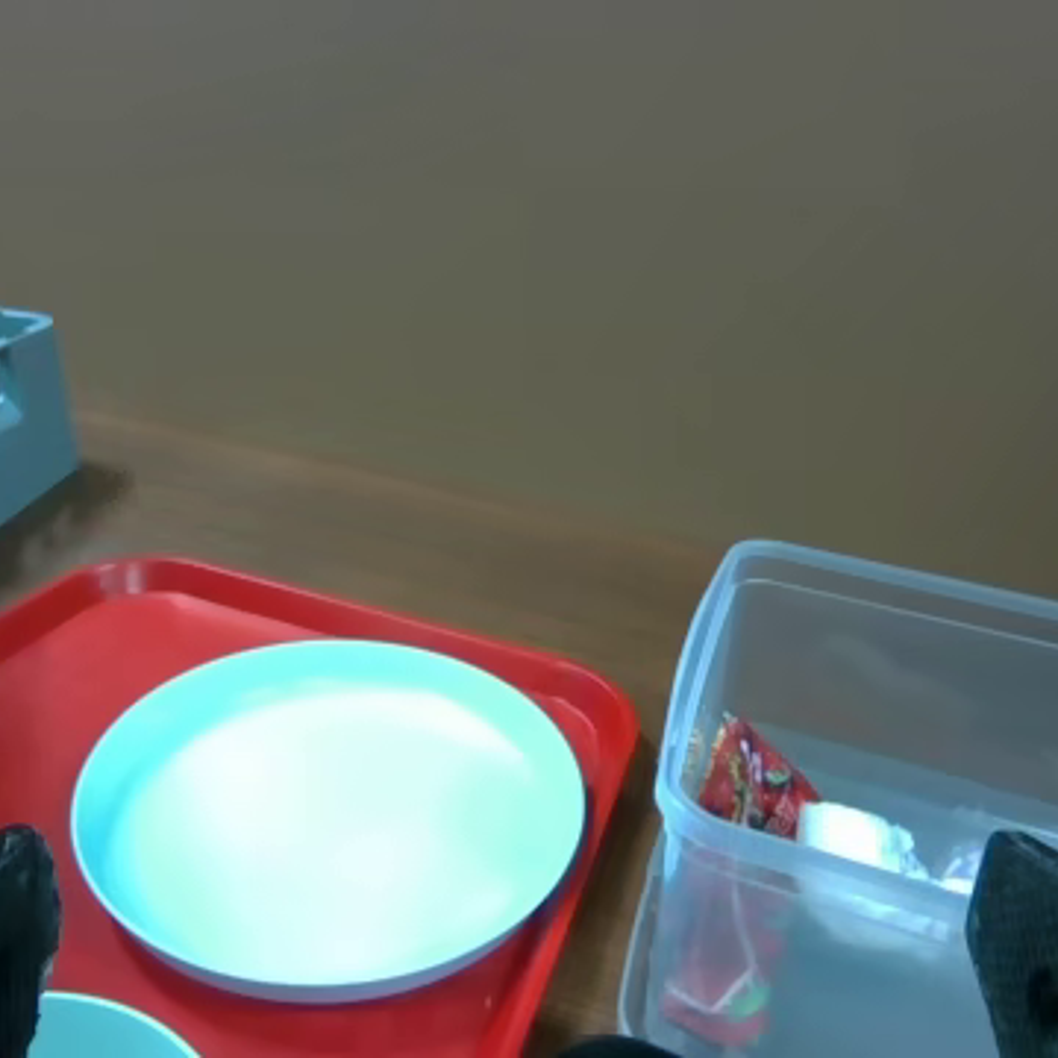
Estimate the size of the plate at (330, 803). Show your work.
Actual span ≈ 18.3 cm
Edge pixels: (74, 821), (583, 821)
Apparent span = 583 - 74 = 509 px
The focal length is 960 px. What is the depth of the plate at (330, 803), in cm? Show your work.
Distance = focal length * actual span / apparent span = 960 * 18.3 / 509 = 34.5 cm
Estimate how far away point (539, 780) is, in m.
0.38
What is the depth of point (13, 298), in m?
0.73
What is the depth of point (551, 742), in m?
0.39
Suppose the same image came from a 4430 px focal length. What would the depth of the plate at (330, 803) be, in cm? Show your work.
Distance = focal length * actual span / apparent span = 4430 * 18.3 / 509 = 159.3 cm
